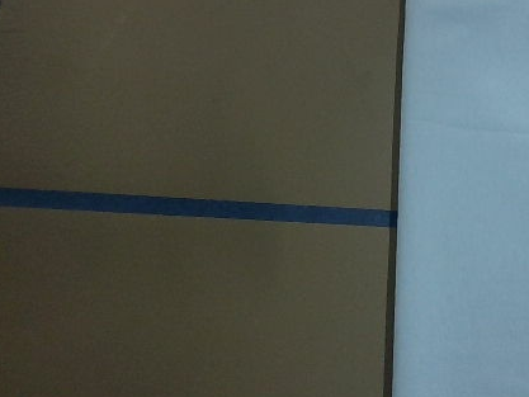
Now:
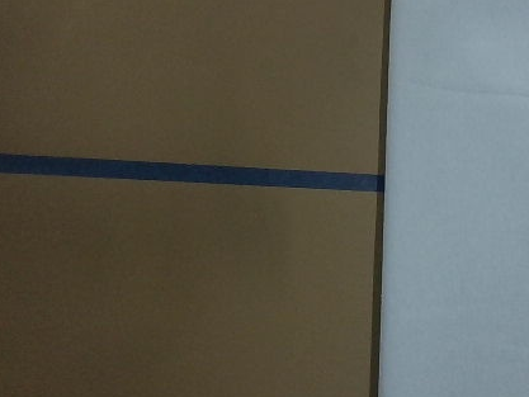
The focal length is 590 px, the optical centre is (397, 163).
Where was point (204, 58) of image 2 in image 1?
[224, 97]
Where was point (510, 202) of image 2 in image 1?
[519, 238]
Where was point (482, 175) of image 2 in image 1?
[492, 212]
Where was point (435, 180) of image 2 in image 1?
[447, 217]
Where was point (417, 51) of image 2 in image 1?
[430, 90]
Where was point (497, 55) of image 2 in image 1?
[507, 93]
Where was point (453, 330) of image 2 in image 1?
[464, 365]
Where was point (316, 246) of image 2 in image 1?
[331, 282]
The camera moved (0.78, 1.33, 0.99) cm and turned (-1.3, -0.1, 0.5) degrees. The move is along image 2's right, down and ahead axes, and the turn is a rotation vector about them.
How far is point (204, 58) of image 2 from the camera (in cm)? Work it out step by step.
In image 1: (224, 97)
Lens distortion: small
Without the rotation = (224, 97) rotated by (1.3, 0.1, -0.5) degrees = (224, 85)
Shift in y = 85 - 58 = 27 px
Pixels from centre = 85 - 163 = -78 px
Depth = (focal length · move down - pixels from centre · move ahead) / shift = (590 · 1.33 - (-78) · 0.99) / 27 = (784.7 - (-77.22)) / 27 = 861.92 / 27 = 31.9 cm
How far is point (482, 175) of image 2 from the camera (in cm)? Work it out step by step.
In image 1: (492, 212)
Lens distortion: small
Without the rotation = (492, 212) rotated by (1.3, 0.1, -0.5) degrees = (493, 198)
Shift in y = 198 - 175 = 23 px
Pixels from centre = 198 - 163 = 35 px
Depth = (focal length · move down - pixels from centre · move ahead) / shift = (590 · 1.33 - 35 · 0.99) / 23 = (784.7 - 34.65) / 23 = 750.05 / 23 = 32.6 cm
